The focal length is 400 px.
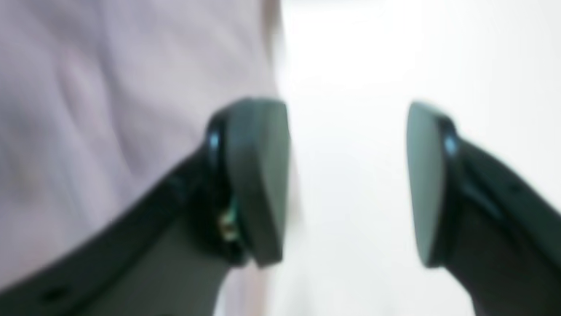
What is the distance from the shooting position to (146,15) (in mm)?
252

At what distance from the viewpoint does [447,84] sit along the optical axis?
239 millimetres

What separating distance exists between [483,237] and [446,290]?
0.177 m

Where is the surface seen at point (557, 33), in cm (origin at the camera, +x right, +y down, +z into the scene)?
(18.3, -8.3, 23.7)

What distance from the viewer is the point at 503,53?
0.782 ft

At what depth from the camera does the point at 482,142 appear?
0.235m

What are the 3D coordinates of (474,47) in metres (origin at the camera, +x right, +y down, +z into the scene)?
(0.124, -0.071, 0.240)

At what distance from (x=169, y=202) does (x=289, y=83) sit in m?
0.173

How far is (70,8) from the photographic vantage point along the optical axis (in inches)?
10.14

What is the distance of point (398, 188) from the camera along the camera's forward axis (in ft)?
0.777

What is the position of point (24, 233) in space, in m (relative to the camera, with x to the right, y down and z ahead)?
(-0.139, 0.042, 0.246)

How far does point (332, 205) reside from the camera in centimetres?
23.9

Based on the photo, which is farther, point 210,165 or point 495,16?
point 495,16

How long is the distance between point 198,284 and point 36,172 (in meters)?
0.200

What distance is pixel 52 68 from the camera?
254 mm

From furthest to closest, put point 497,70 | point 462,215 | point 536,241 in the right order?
1. point 497,70
2. point 462,215
3. point 536,241

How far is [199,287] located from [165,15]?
0.670ft

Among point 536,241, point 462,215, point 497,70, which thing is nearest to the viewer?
point 536,241

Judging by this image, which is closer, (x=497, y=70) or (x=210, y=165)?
(x=210, y=165)

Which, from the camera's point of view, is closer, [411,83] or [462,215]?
[462,215]

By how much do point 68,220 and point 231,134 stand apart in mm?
194

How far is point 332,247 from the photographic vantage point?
237 millimetres

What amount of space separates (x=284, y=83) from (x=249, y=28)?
0.040 meters
